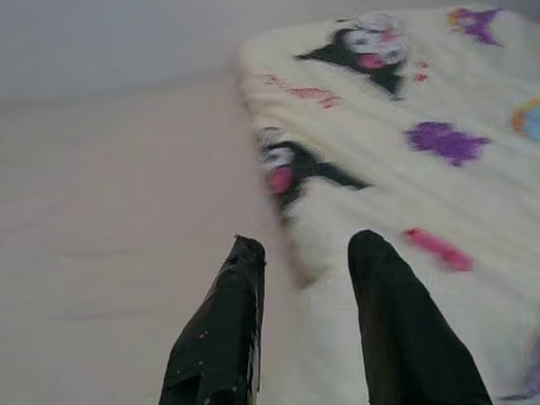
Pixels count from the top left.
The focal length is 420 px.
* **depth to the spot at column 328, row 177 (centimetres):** 53.8
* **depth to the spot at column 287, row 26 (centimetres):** 88.7
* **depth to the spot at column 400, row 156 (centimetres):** 59.0
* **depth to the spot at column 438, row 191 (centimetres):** 53.2
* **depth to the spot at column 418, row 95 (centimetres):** 72.6
